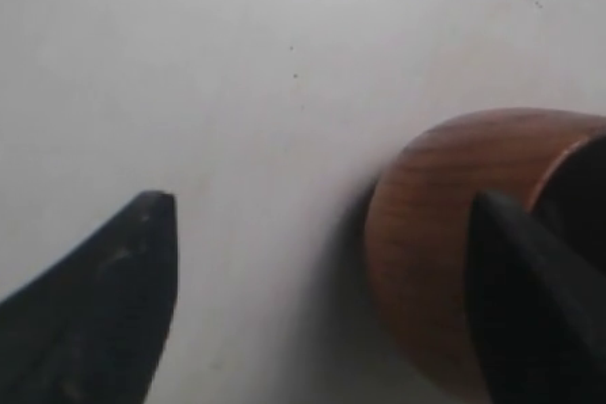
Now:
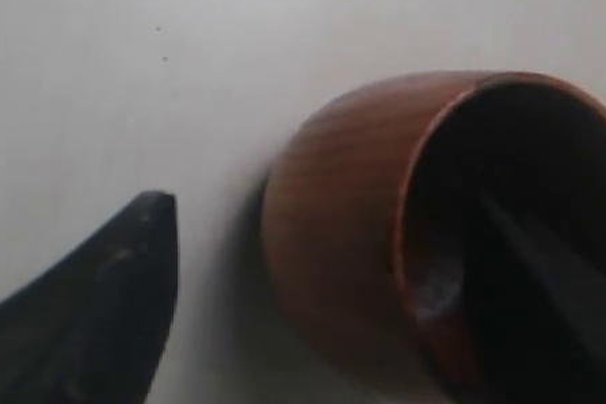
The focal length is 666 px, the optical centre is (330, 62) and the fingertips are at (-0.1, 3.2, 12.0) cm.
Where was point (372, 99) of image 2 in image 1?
[480, 136]
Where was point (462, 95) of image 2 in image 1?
[576, 145]
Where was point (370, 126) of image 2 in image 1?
[479, 166]
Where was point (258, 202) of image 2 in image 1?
[362, 210]
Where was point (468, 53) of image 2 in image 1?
[571, 83]
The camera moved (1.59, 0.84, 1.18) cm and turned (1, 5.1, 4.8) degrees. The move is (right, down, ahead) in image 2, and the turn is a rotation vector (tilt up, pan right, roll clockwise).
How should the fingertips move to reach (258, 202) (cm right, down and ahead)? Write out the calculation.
In image 1: (362, 210)
Lens distortion: small
Without the rotation = (362, 210) rotated by (-1, -5.1, -4.8) degrees = (316, 221)
Parallax in x = 316 - 258 = 58 px
Pixels from centre = 316 - 330 = -14 px
Depth = (focal length * move right - pixels from centre * move ahead) / parallax = (666 * 1.59 - (-14) * 1.18) / 58 = (1058.94 - (-16.52)) / 58 = 1075.46 / 58 = 18.5 cm
Right of the camera = (x - centre x) * depth / focal length = (258 - 330) * 18.5 / 666 = -2.0 cm
Down from the camera = (y - centre y) * depth / focal length = (202 - 62) * 18.5 / 666 = 3.9 cm
Offset = (right, down, depth) - fingertips = (-2.0, 3.9, 18.5) - (-0.1, 3.2, 12.0) = (-1.9, 0.7, 6.5) cm
Is that point where the fingertips would close? no
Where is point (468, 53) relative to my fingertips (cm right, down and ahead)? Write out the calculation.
In image 1: (571, 83)
Lens distortion: small
Without the rotation = (571, 83) rotated by (-1, -5.1, -4.8) degrees = (507, 77)
Parallax in x = 507 - 468 = 39 px
Pixels from centre = 507 - 330 = 177 px
Depth = (focal length * move right - pixels from centre * move ahead) / parallax = (666 * 1.59 - 177 * 1.18) / 39 = (1058.94 - 208.86) / 39 = 850.08 / 39 = 21.8 cm
Right of the camera = (x - centre x) * depth / focal length = (468 - 330) * 21.8 / 666 = 4.5 cm
Down from the camera = (y - centre y) * depth / focal length = (53 - 62) * 21.8 / 666 = -0.3 cm
Offset = (right, down, depth) - fingertips = (4.5, -0.3, 21.8) - (-0.1, 3.2, 12.0) = (4.6, -3.5, 9.8) cm
Is that point where the fingertips would close? no
